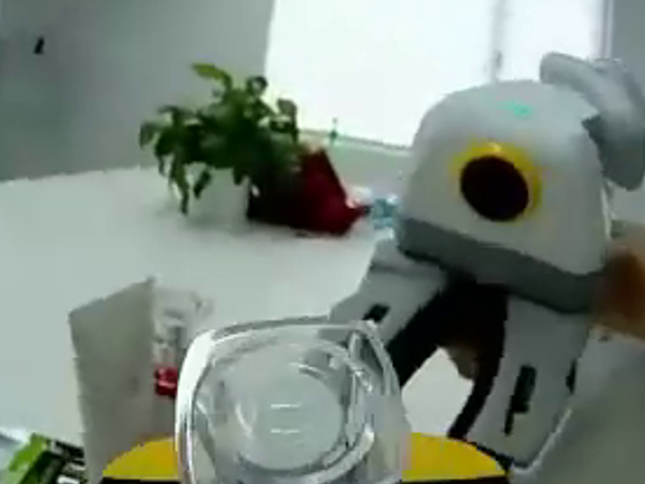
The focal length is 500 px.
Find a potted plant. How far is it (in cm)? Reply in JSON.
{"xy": [230, 148], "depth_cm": 101.8}
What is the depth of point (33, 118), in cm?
307.6
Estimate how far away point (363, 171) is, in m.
2.469
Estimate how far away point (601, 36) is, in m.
2.070
